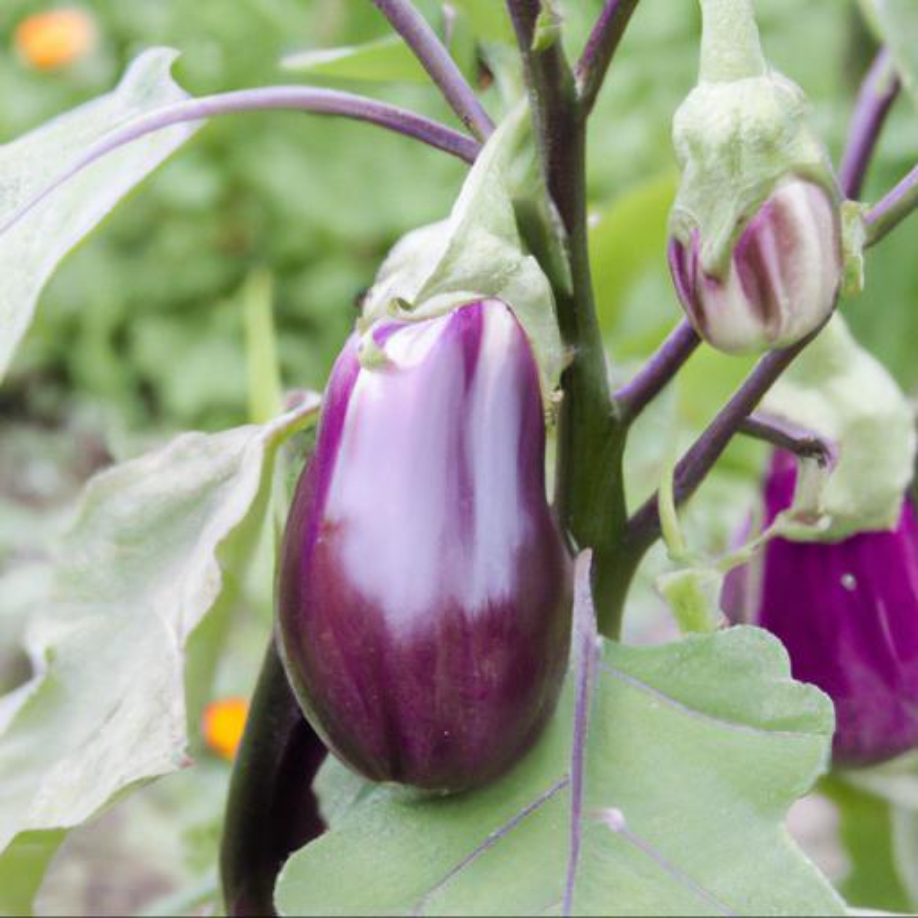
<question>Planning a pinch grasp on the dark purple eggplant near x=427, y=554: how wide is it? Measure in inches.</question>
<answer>roughly 2.9 in</answer>
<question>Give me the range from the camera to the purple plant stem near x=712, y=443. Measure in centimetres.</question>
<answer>roughly 76.3 cm</answer>
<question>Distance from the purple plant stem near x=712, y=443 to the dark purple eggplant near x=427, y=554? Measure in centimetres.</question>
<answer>roughly 13.2 cm</answer>
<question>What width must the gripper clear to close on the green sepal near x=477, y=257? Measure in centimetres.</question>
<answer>roughly 4.4 cm</answer>
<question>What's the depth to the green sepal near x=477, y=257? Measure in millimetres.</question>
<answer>roughly 680 mm</answer>
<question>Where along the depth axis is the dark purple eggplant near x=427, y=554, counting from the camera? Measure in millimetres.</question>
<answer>roughly 665 mm</answer>
